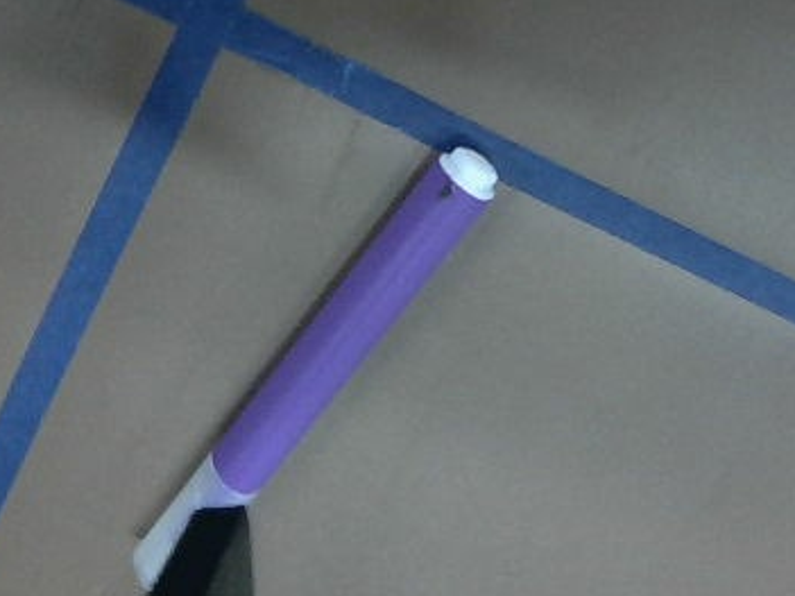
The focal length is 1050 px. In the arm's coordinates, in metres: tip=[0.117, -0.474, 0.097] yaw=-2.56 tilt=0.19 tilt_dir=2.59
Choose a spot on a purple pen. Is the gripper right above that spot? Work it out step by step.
Purple pen: at (449, 193)
Going straight down, the gripper lands at: (504, 272)
Gap right in the picture ≈ -0.012 m
Gap up in the picture ≈ 0.025 m
Picture right, in the arm's axes = (cos(yaw), sin(yaw)) = (cos(-2.56), sin(-2.56)) = (-0.836, -0.549)
Picture up, in the arm's axes = (-sin(yaw), cos(yaw)) = (0.549, -0.836)
Move = gap right × picture right + gap up × picture up = -0.012 × (-0.836, -0.549) + 0.025 × (0.549, -0.836) = (0.024, -0.014) m
Target = tip + move = (0.117, -0.474) + (0.024, -0.014) = (0.141, -0.488) m
Distance to move = √(0.024² + (-0.014)²) = 0.028 m
Lined up (within 0.02 m)? 0.028 ≥ 0.02, so no
